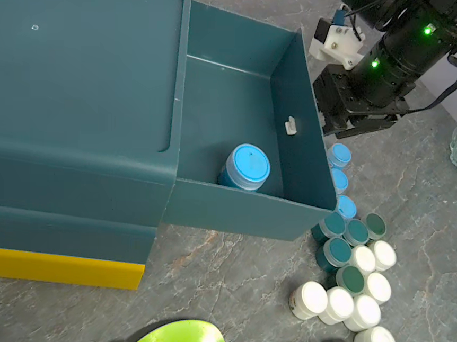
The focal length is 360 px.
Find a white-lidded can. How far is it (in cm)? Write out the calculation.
Location: (307, 302)
Edge pixels: (291, 310), (325, 290)
Size in pixels = sqrt((325 - 291)^2 + (310 - 290)^2) = 39 px
True size: about 4.4 cm
Depth = focal length * true size / size in pixels = 360 * 4.4 / 39 = 40.6 cm
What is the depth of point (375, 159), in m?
0.605
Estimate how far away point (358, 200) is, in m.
0.542
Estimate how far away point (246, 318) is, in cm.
39.9
